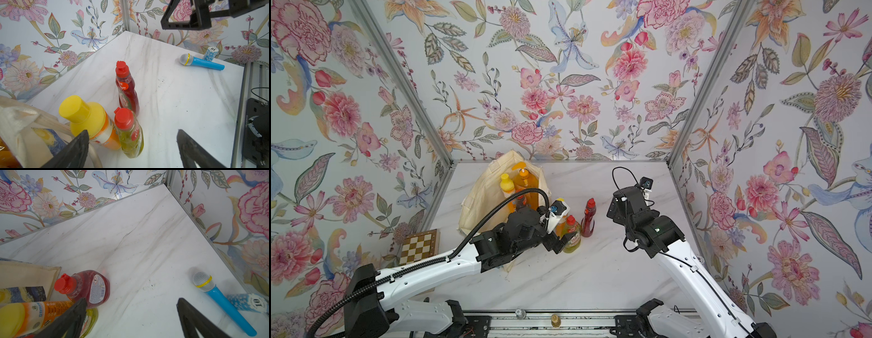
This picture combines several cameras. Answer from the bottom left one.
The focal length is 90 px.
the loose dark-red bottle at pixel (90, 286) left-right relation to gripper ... left
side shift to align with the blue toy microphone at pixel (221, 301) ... 252 mm to the right
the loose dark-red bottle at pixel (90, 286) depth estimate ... 221 mm
